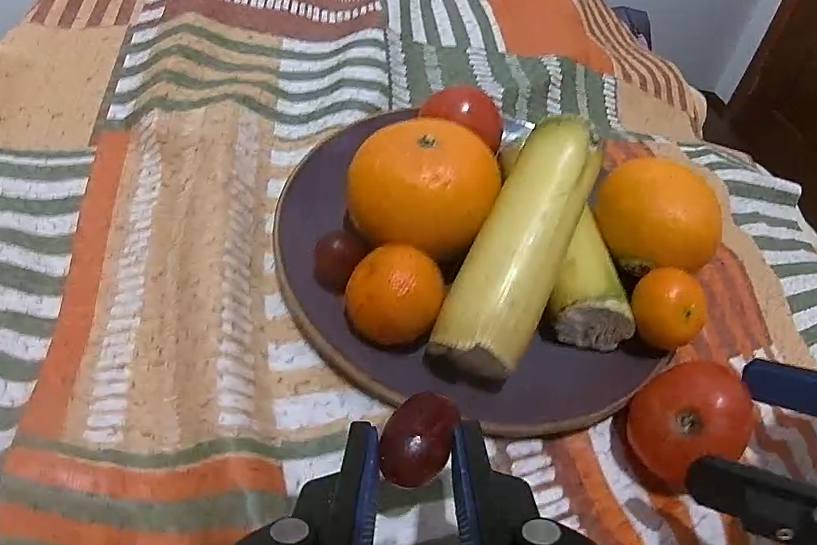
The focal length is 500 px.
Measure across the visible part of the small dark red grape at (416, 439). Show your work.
Physical size ≈ 2.7 cm
Edges: (401, 487), (431, 393)
Size in pixels = sqrt((431 - 401)^2 + (487 - 393)^2) = 99 px
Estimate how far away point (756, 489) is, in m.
0.111
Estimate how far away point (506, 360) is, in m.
0.167
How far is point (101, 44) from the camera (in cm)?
25.5
